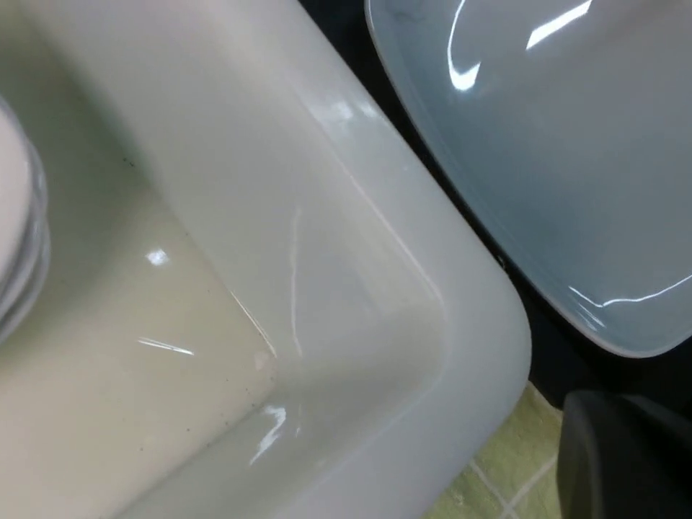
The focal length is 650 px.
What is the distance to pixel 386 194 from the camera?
0.517ft

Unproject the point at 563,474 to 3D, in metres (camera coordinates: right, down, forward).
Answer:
(0.037, 0.037, 0.110)

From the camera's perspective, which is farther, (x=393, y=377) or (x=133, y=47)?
(x=133, y=47)

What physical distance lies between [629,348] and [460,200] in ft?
0.339

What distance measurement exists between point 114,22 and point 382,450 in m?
0.164

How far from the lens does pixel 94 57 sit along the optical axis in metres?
0.252

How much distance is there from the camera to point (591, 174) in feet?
1.107

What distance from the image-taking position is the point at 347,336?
8.33 inches

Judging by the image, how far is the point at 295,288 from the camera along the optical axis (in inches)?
8.84

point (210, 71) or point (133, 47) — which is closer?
point (210, 71)

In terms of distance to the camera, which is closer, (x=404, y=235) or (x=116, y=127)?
(x=404, y=235)

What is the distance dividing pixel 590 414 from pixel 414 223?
68mm

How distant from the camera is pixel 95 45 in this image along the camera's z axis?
24.4 cm

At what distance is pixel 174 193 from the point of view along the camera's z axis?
0.273m

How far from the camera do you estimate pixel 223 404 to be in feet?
0.883

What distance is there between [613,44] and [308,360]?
0.254 metres

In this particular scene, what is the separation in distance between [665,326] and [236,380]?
20.9 cm

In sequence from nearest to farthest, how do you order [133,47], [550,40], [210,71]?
[210,71] → [133,47] → [550,40]

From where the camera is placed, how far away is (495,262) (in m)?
0.161

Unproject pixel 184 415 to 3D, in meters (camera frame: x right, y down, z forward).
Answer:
(-0.065, 0.063, 0.265)

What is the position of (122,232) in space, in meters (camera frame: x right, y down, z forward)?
(-0.095, -0.011, 0.280)

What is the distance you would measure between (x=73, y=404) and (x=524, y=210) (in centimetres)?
22.1

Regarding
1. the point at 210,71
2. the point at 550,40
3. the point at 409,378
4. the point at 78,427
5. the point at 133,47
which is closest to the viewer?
the point at 409,378
